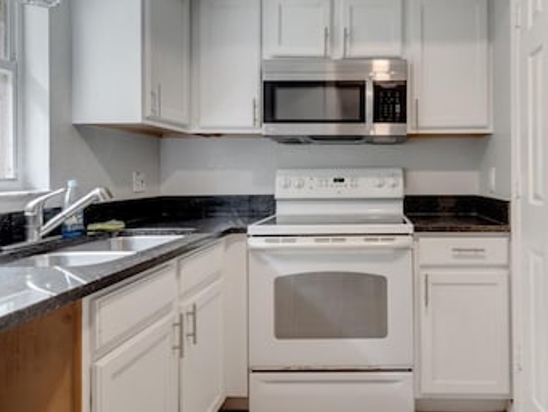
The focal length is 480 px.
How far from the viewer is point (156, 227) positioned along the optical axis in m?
2.37

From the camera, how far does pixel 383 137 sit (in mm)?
2503

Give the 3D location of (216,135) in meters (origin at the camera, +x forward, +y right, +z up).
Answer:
(2.87, -0.32, 0.41)

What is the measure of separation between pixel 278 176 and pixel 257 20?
87cm

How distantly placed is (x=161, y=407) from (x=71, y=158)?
46.5 inches

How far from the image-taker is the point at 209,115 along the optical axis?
2730mm

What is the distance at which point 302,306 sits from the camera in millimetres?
2305

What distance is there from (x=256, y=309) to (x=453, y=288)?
94cm

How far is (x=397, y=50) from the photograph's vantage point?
8.14 ft

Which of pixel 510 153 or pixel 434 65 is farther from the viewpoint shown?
pixel 434 65

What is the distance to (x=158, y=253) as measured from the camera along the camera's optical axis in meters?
1.65

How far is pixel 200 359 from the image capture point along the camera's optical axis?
2059 mm

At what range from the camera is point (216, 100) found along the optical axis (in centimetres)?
272

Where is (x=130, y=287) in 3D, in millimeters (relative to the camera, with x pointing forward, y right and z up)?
(1509, -396, -229)

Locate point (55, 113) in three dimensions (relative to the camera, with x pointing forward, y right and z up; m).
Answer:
(2.23, -0.90, 0.40)

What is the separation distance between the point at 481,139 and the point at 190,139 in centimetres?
175

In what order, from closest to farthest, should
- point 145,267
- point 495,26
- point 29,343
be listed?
1. point 29,343
2. point 145,267
3. point 495,26

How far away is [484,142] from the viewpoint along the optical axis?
8.54 feet

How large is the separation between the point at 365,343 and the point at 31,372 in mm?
1395

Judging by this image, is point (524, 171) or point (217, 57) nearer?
point (524, 171)

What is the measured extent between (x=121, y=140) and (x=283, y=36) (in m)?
1.02

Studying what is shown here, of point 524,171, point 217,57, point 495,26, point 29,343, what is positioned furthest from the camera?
point 217,57

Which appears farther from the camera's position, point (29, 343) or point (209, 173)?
point (209, 173)
